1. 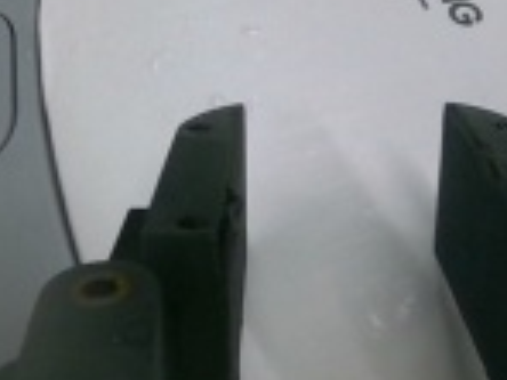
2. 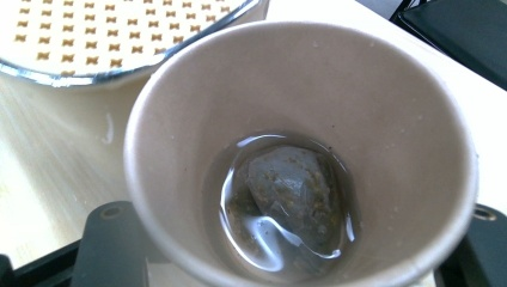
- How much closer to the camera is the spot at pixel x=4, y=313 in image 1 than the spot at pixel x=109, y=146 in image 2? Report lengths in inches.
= 3.6
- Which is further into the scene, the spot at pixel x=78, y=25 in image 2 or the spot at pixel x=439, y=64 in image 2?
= spot at pixel x=439, y=64 in image 2
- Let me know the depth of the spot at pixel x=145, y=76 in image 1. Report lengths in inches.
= 5.5
